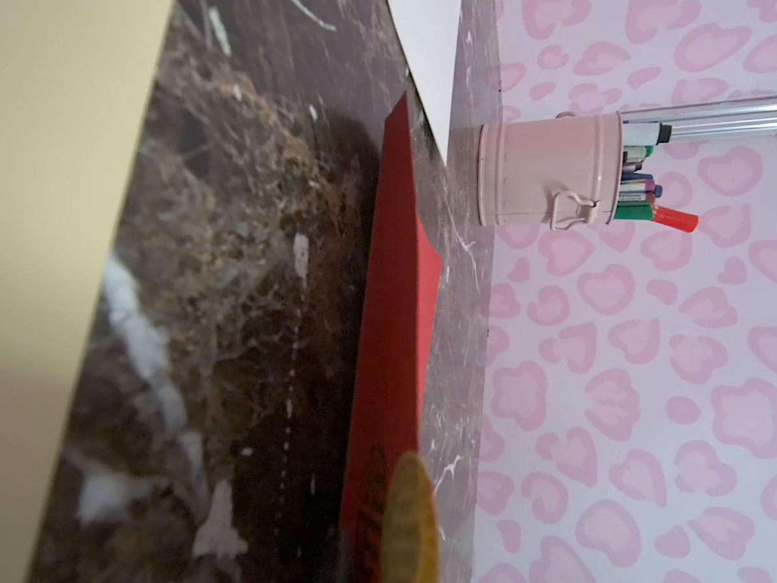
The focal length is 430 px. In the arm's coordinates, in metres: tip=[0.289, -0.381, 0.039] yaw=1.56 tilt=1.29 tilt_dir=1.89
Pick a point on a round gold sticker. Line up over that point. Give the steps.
Round gold sticker: pixel (408, 547)
Spot straight below the gripper: (284, 537)
Error right in the image ≈ -0.020 m (as if seen from straight overhead; perspective puts the point's pixel right of the landing spot)
Error up in the image ≈ 0.019 m (as if seen from straight overhead; perspective puts the point's pixel below the landing spot)
Image right, in the arm's axes = (cos(yaw), sin(yaw)) = (cos(1.56), sin(1.56)) = (0.011, 1.000)
Image up, in the arm's axes = (-sin(yaw), cos(yaw)) = (-1.000, 0.011)
Move = error right · image right + error up · image up = -0.020 · (0.011, 1.000) + 0.019 · (-1.000, 0.011) = (-0.019, -0.020) m
New position = tip + move = (0.289, -0.381) + (-0.019, -0.020) = (0.270, -0.401) m
Length of the move = √((-0.019)² + (-0.020)²) = 0.028 m
Lined up before moving (within 0.02 m)? 0.028 ≥ 0.02, so no
